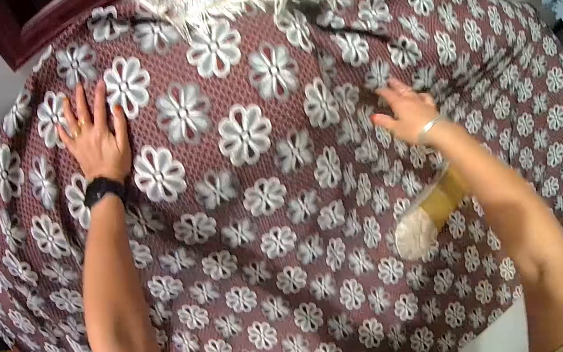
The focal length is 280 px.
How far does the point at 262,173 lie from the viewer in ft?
1.509

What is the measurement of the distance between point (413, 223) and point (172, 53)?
692 millimetres

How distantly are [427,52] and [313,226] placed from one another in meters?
0.462

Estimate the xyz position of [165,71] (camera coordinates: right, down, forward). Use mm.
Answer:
(-168, -141, 351)

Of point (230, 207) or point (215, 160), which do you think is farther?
point (230, 207)

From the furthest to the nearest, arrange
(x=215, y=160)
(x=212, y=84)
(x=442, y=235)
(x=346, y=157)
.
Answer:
(x=442, y=235) → (x=346, y=157) → (x=215, y=160) → (x=212, y=84)

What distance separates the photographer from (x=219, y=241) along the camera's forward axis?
0.544 m

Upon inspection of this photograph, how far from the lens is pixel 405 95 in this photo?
1.271ft

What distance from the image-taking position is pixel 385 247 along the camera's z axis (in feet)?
2.492

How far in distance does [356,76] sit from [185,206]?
1.284 ft

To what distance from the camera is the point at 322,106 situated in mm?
445

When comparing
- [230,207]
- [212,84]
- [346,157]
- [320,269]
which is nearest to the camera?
[212,84]

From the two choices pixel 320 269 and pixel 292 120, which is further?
pixel 320 269

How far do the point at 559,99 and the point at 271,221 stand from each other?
1.036m

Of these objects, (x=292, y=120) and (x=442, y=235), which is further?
(x=442, y=235)

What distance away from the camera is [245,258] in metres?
0.602

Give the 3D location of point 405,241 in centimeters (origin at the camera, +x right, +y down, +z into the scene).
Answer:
(33.0, 18.1, 69.3)

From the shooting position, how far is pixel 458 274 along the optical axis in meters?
0.735

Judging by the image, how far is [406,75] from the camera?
55.4cm

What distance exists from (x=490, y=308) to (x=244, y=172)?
3.063 ft

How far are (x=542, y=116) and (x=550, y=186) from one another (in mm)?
284

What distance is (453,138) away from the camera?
294 millimetres

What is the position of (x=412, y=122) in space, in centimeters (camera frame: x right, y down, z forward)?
(18.0, -7.5, 35.2)
